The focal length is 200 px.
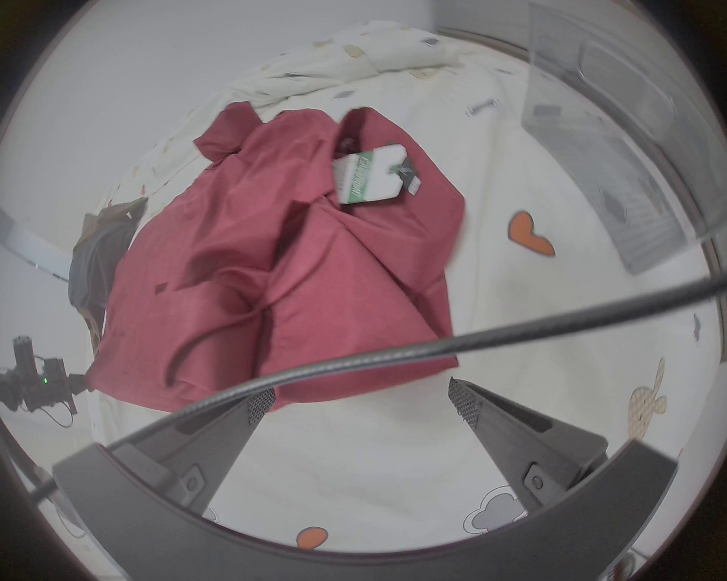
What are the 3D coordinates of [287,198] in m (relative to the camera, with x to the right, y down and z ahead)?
(-0.072, -0.088, 0.170)

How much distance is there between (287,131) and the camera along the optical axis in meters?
0.207

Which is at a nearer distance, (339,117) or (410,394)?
(410,394)

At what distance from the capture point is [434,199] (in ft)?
0.355

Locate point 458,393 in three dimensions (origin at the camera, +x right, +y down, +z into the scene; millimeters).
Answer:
(47, 51, 85)

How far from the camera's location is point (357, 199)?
0.442 feet

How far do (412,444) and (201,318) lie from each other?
14.3 centimetres

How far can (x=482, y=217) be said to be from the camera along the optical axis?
123 mm

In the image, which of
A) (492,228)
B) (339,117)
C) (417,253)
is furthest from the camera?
(339,117)

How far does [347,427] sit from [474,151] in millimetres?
242

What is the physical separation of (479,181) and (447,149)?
5.0 cm

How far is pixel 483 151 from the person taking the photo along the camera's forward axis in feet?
0.460

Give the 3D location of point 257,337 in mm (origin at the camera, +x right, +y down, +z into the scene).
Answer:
(-71, 32, 121)

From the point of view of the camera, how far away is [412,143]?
12.1cm

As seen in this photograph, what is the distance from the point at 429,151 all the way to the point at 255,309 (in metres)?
0.201

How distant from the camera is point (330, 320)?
0.108 m

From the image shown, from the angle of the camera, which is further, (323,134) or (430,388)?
(323,134)

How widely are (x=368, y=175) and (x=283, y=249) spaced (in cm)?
8.3

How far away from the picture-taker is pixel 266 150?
205mm

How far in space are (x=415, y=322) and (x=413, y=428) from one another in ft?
0.209

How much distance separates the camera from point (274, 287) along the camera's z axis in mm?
131

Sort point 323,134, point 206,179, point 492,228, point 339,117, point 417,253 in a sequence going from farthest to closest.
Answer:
point 206,179 > point 339,117 > point 323,134 > point 492,228 > point 417,253
